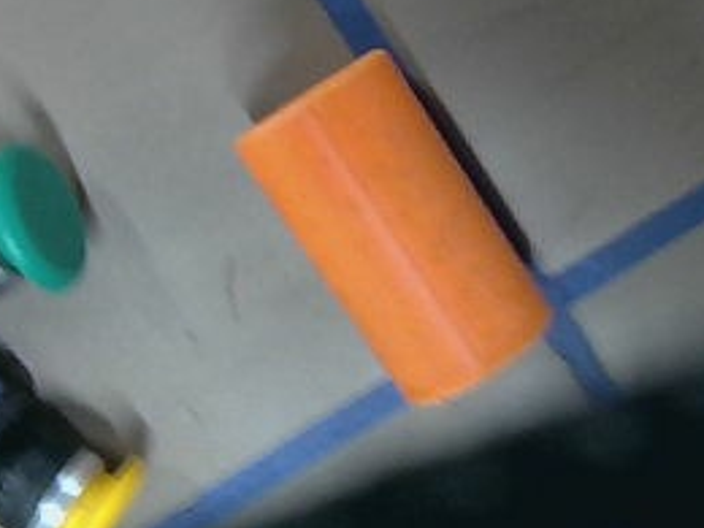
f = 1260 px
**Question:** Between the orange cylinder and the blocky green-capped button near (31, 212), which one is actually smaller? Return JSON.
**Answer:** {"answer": "blocky green-capped button"}

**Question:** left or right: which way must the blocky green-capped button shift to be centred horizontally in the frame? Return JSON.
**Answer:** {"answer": "right"}

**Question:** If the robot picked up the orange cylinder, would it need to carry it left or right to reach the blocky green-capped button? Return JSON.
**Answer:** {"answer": "left"}

